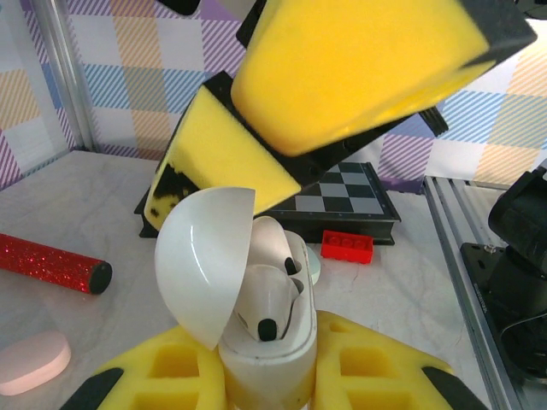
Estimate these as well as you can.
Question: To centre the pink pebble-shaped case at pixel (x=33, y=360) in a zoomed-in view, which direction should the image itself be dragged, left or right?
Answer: right

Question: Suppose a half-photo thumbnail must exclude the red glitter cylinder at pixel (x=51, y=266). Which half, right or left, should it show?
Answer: right

